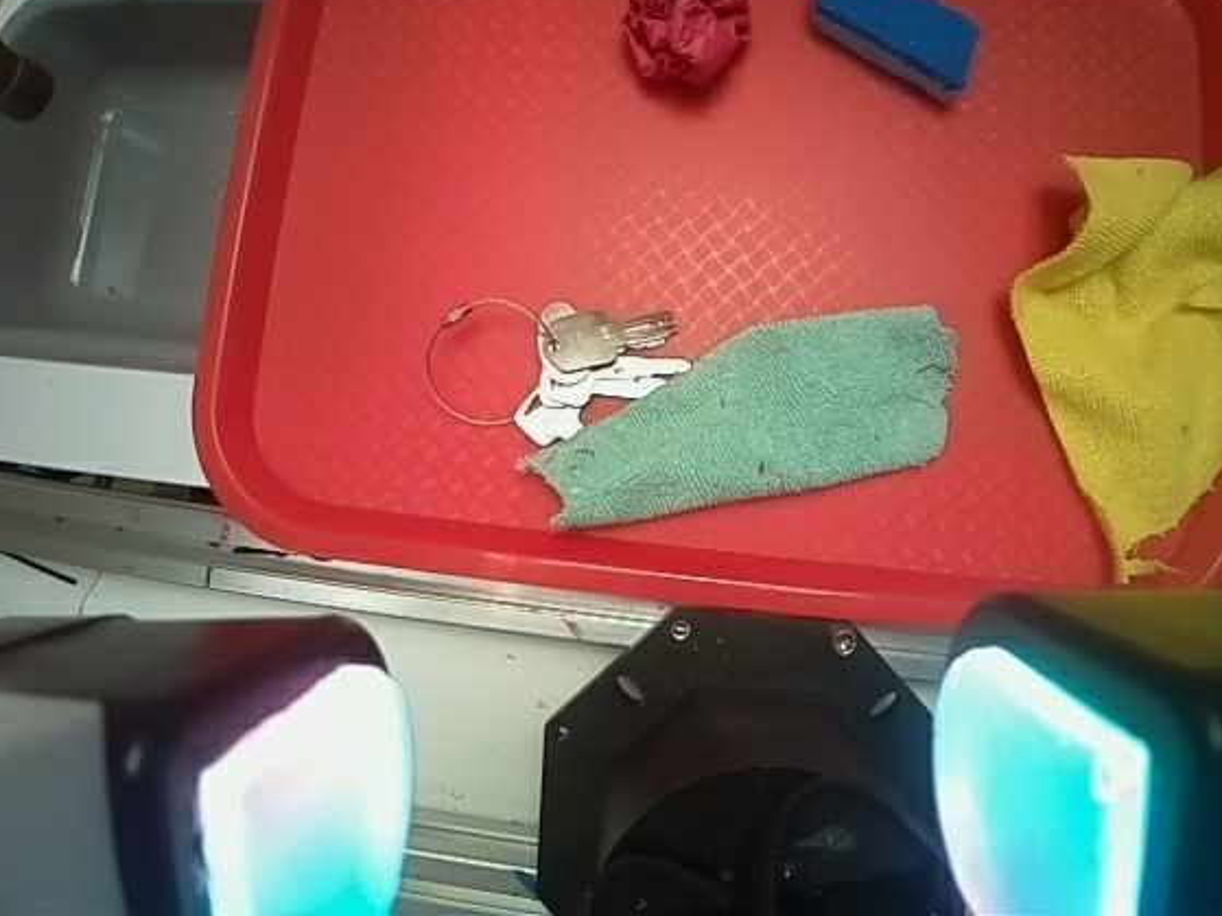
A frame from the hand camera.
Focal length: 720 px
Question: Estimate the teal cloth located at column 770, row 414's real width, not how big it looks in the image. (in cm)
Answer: 6.6 cm

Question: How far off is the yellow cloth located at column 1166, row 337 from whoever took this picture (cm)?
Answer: 29.1 cm

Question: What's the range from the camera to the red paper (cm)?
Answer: 29.9 cm

